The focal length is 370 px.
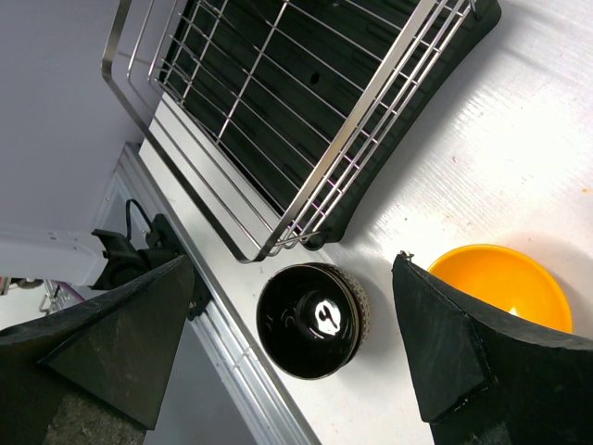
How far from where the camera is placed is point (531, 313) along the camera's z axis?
29.2cm

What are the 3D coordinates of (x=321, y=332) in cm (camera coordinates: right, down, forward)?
(1.9, 12.5, 40.7)

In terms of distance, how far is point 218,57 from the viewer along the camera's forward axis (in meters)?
0.51

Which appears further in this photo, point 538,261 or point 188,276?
point 538,261

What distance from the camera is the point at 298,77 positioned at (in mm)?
438

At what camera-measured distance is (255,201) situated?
515mm

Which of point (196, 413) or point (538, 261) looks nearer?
point (538, 261)

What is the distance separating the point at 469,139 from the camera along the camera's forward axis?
0.34 meters

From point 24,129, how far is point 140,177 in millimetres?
198

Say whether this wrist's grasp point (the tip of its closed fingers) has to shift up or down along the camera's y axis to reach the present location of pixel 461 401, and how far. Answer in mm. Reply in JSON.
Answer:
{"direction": "down", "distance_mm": 23}

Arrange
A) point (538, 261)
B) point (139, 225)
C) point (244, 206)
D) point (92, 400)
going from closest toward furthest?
point (92, 400) < point (538, 261) < point (244, 206) < point (139, 225)

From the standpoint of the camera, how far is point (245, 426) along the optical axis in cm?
53.4

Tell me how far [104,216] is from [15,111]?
0.931 ft

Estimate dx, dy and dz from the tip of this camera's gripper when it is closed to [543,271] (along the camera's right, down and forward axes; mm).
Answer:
(177, 18, 110)

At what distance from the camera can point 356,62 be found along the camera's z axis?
390 millimetres

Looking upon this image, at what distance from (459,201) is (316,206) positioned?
0.14 meters

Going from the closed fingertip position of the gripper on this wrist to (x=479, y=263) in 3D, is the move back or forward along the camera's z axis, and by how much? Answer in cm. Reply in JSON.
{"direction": "forward", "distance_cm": 15.4}

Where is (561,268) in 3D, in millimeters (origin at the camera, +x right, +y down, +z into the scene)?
(214, 39, 298)

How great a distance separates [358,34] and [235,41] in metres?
0.19

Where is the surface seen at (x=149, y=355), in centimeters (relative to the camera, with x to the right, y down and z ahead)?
(-4.6, 4.0, 10.8)

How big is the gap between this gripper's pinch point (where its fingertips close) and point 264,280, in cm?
37.1

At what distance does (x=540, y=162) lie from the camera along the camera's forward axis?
307 mm

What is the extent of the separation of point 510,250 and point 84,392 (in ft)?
0.93

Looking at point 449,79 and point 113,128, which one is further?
point 113,128

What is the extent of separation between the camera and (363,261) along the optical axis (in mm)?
414

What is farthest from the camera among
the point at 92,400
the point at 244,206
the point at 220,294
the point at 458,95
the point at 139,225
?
the point at 139,225

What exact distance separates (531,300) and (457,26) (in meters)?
0.23
